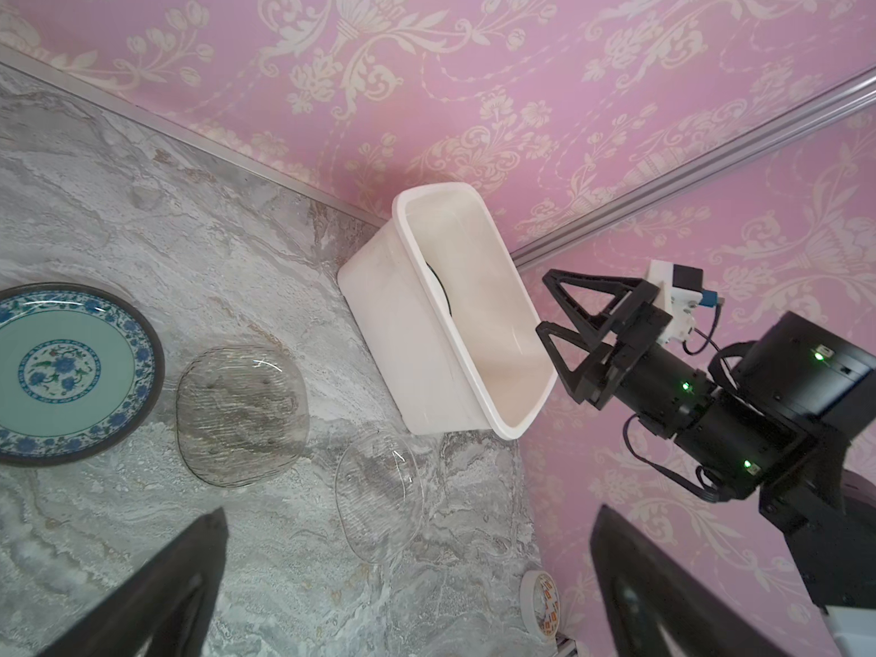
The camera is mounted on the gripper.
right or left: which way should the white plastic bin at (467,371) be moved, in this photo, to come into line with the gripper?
left
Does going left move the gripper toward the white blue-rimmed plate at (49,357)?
Yes
